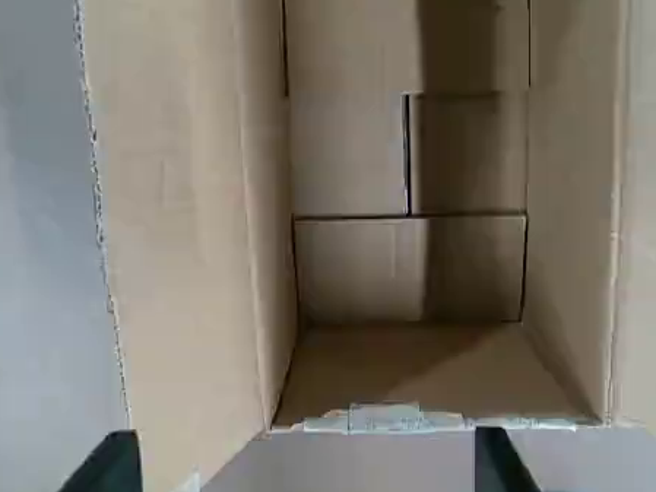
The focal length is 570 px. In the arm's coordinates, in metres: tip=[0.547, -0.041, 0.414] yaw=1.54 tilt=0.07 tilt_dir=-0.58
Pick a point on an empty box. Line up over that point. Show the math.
Empty box: pixel (408, 259)
Spot straight below the gripper: (351, 217)
Error right in the image ≈ 0.055 m
Error up in the image ≈ -0.041 m
Image right, in the arm's axes = (cos(yaw), sin(yaw)) = (cos(1.54), sin(1.54)) = (0.031, 1.000)
Image up, in the arm's axes = (-sin(yaw), cos(yaw)) = (-1.000, 0.031)
Move = error right × image right + error up × image up = 0.055 × (0.031, 1.000) + (-0.041) × (-1.000, 0.031) = (0.043, 0.054) m
Target = tip + move = (0.547, -0.041) + (0.043, 0.054) = (0.590, 0.013) m
Distance to move = √(0.043² + 0.054²) = 0.069 m
Lined up before the move (within 0.02 m)? 0.069 ≥ 0.02, so no
